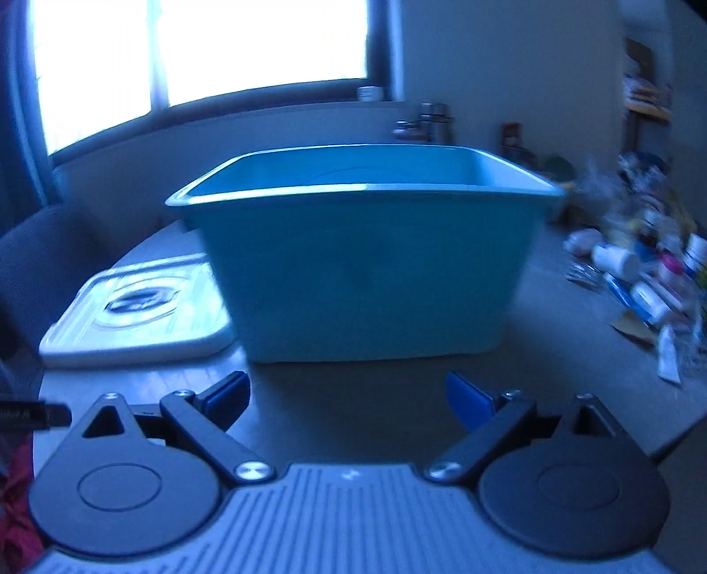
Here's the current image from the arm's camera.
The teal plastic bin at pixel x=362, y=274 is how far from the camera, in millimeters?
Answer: 239 mm
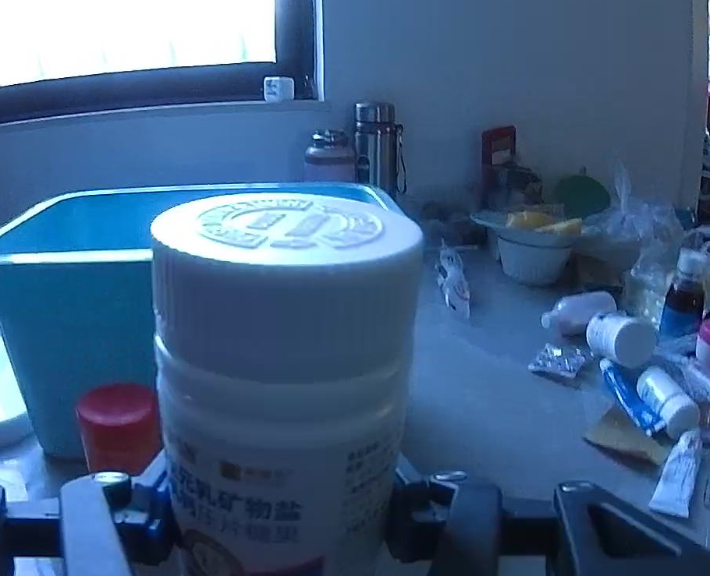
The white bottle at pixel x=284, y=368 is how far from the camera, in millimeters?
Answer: 75 mm
